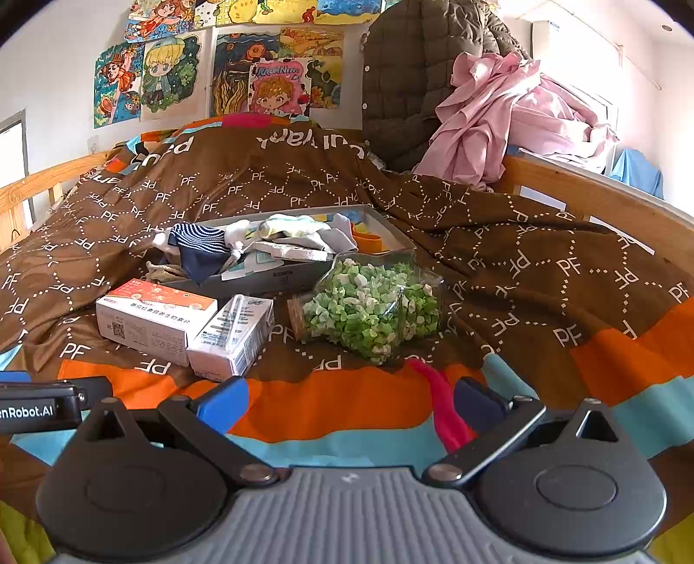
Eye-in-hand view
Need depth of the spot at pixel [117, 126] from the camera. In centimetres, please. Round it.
Estimated at 93 centimetres.

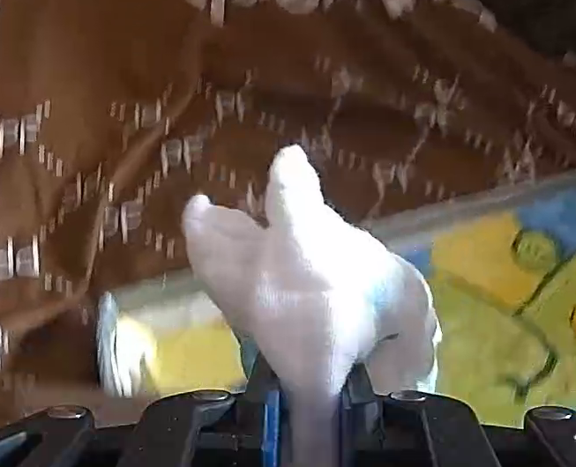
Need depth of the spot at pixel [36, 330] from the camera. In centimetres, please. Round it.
Estimated at 35 centimetres.

